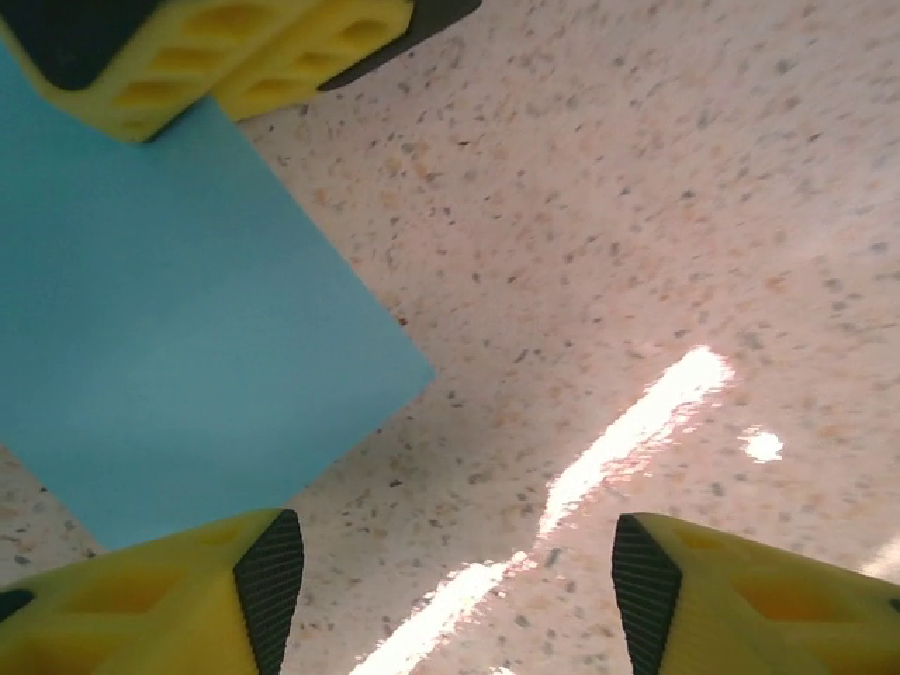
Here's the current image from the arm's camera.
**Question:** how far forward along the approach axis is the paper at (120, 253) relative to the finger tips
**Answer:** Roughly 4.6 centimetres.

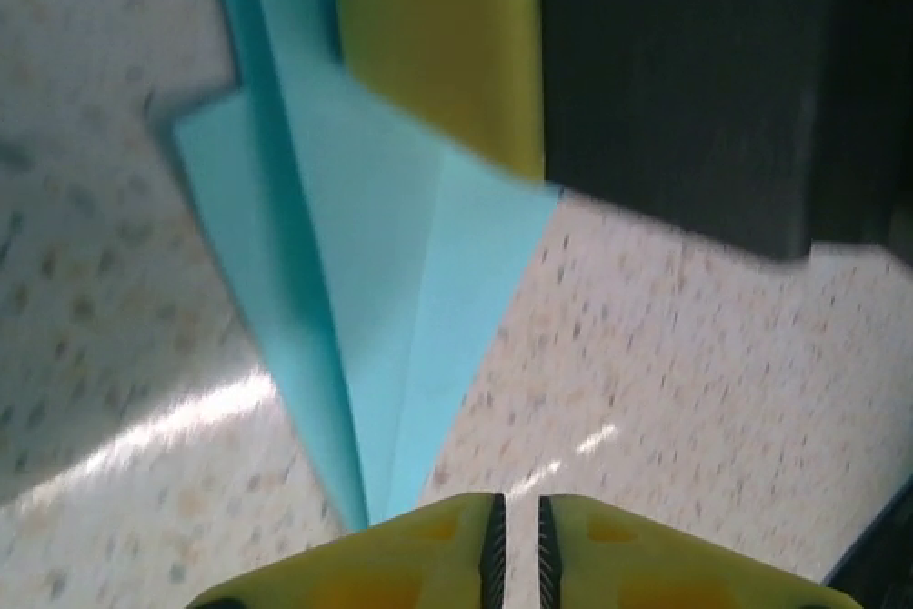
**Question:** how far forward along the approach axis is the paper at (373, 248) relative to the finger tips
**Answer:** Roughly 4.4 centimetres.

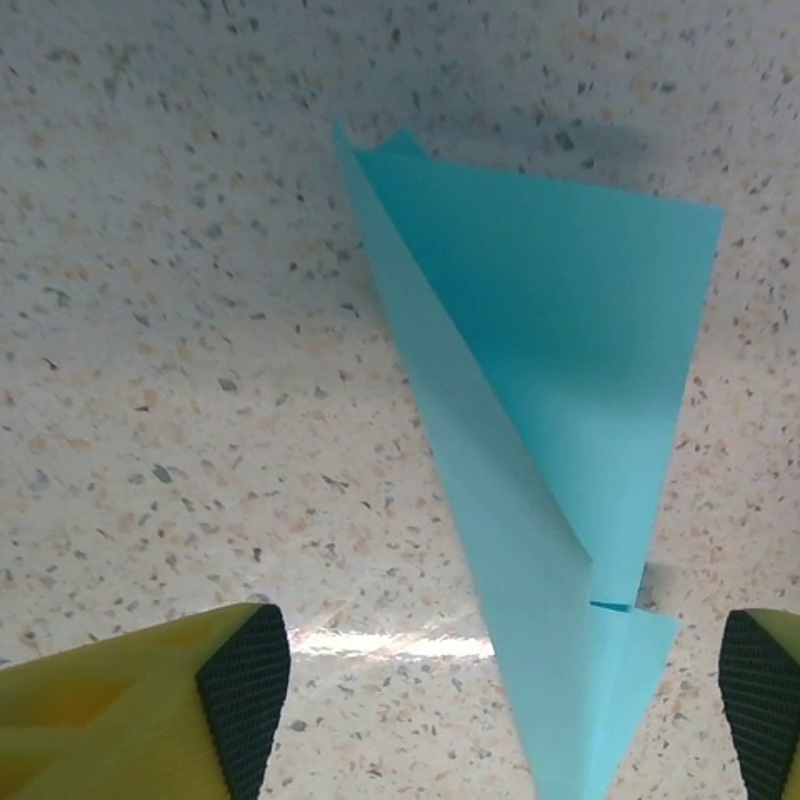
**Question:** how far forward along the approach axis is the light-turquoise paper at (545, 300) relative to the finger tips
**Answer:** Roughly 7.2 centimetres.

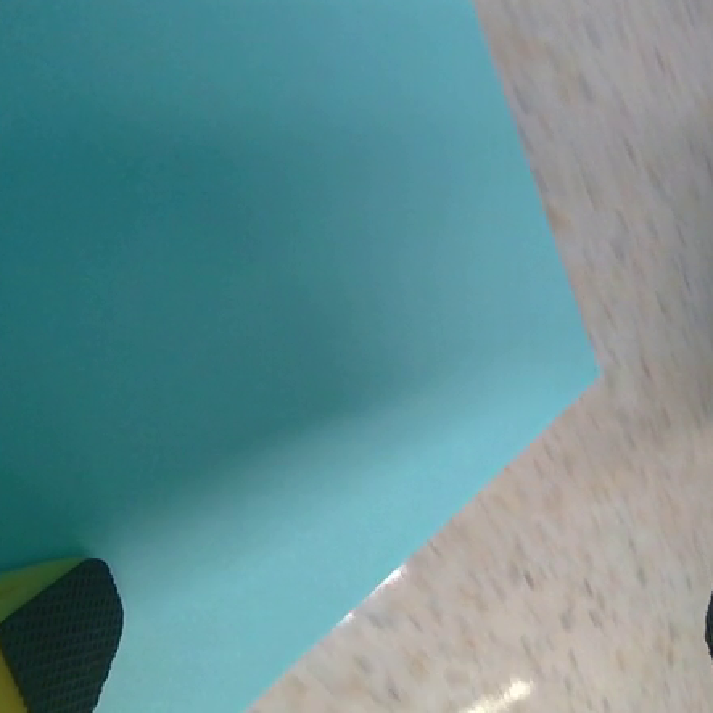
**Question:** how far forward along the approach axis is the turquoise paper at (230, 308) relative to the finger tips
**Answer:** Roughly 2.6 centimetres.

